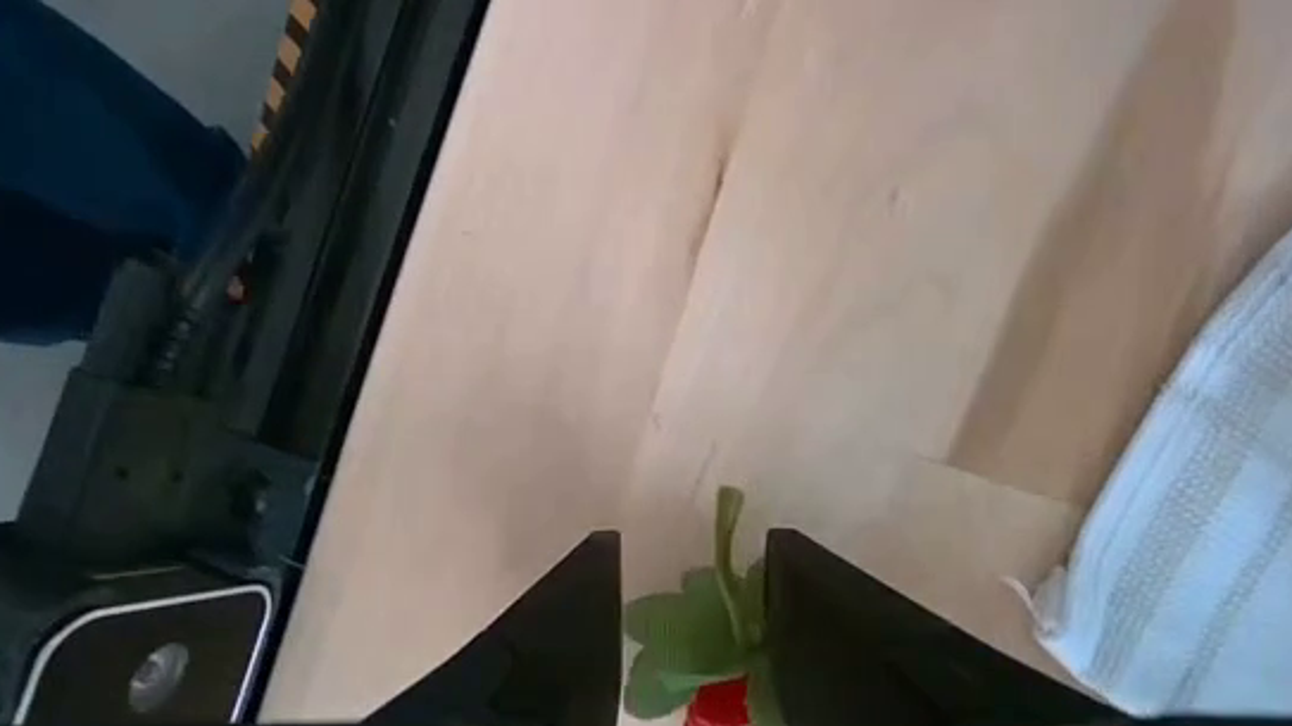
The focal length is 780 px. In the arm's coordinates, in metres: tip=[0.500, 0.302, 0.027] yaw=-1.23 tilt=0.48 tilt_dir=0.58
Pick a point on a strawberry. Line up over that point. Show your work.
Strawberry: pixel (736, 715)
Where the gripper would land: (708, 554)
Error right in the image ~ 0.004 m
Error up in the image ~ -0.022 m
Image right, in the arm's axes = (cos(yaw), sin(yaw)) = (cos(-1.23), sin(-1.23)) = (0.334, -0.942)
Image up, in the arm's axes = (-sin(yaw), cos(yaw)) = (0.942, 0.334)
Move = error right * image right + error up * image up = 0.004 * (0.334, -0.942) + (-0.022) * (0.942, 0.334) = (-0.019, -0.011) m
Goal = tip + move = (0.500, 0.302) + (-0.019, -0.011) = (0.481, 0.291) m
Length of the move = sqrt((-0.019)**2 + (-0.011)**2) = 0.022 m
Lined up before the move (within 0.02 m)? 0.022 >= 0.02, so no
